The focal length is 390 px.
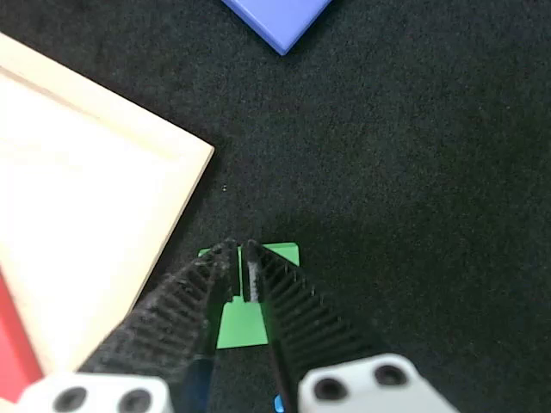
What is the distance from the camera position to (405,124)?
149 millimetres

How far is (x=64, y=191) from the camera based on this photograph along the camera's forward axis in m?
0.140

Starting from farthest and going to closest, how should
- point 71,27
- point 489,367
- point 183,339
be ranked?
point 489,367
point 71,27
point 183,339

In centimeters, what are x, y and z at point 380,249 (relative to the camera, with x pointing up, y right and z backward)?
(-1.9, 4.2, -15.2)

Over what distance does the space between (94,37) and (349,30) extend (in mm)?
91

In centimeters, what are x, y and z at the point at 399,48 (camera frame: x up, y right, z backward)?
(5.7, 4.8, -14.6)

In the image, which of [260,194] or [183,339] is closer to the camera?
[183,339]

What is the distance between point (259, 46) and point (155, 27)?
0.037 meters

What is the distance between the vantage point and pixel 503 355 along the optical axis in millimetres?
159

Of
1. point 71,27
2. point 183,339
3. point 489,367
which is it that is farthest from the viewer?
point 489,367

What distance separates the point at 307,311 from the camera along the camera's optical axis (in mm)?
97

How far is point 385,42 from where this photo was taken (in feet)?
0.477

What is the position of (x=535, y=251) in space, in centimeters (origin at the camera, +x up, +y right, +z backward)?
(-2.0, 10.6, -15.6)

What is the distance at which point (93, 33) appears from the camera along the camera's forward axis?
137 millimetres

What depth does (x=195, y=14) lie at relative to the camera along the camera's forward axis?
0.458ft

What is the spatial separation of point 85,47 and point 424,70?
0.404 feet

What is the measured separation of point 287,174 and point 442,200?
0.061 metres

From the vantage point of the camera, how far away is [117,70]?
0.456ft

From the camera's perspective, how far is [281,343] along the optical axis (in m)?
0.088

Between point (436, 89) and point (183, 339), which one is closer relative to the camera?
point (183, 339)

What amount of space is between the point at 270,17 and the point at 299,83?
2.4cm

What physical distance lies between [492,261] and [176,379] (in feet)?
0.434

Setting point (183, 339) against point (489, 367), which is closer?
point (183, 339)
